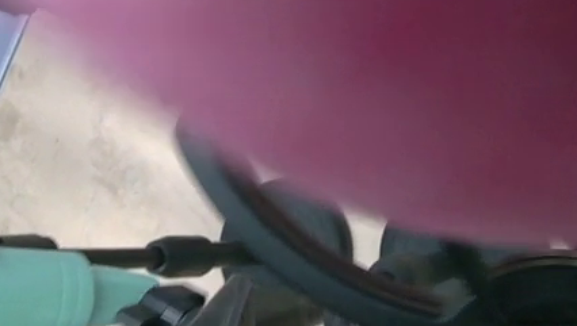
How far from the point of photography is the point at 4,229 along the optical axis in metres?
0.63

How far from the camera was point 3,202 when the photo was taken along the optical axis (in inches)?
24.79

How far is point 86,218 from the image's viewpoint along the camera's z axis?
568 mm

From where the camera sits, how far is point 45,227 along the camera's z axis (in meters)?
0.60
